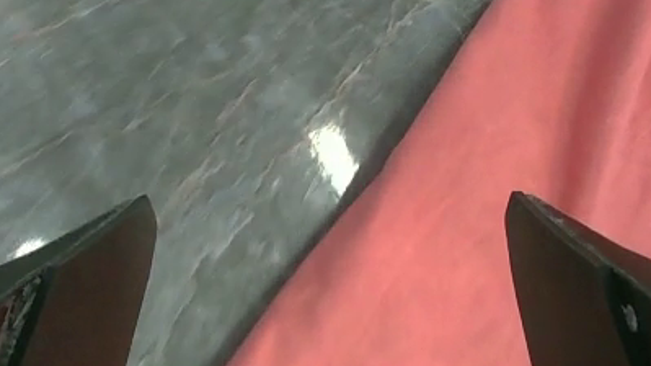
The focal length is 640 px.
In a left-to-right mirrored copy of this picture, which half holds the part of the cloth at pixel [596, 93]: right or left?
left
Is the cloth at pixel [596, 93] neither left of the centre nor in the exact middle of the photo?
yes
